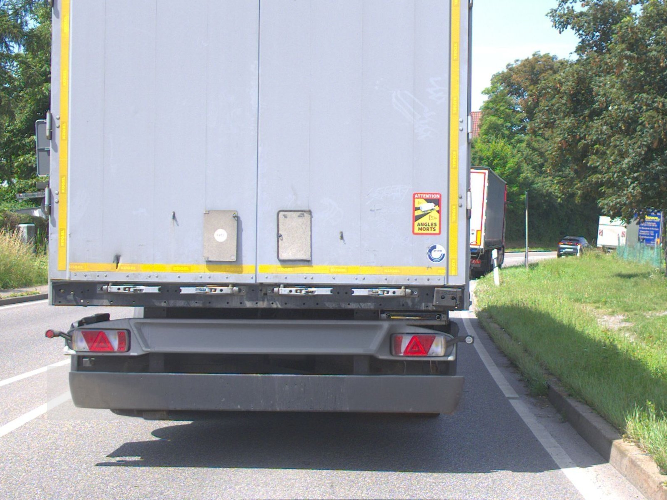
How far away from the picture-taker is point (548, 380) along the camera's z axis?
13067 mm

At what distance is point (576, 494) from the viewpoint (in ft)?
27.2

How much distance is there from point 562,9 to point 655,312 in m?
19.5

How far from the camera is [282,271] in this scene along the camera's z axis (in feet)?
28.9

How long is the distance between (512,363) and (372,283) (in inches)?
320

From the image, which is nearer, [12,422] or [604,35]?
[12,422]

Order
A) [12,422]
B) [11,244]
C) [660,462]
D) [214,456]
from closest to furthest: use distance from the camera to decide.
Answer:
[660,462] → [214,456] → [12,422] → [11,244]

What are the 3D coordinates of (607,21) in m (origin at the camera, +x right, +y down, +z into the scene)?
(8.39, -6.94, 43.62)

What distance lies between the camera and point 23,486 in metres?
8.24

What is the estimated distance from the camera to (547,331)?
1819cm

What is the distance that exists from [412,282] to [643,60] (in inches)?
1119

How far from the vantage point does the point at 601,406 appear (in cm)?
1075

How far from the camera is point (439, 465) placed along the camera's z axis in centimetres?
901

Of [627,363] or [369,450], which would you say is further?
[627,363]

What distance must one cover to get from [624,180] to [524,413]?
27927 millimetres

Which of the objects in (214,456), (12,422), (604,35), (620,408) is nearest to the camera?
(214,456)

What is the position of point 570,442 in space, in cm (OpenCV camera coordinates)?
(170, 137, 1022)

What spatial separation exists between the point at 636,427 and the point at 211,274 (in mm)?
3097

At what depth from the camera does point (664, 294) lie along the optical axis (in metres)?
31.6

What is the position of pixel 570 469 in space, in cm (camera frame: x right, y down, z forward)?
(150, 138, 906)

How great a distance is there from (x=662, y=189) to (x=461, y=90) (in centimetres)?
2887

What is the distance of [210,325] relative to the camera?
1050 centimetres
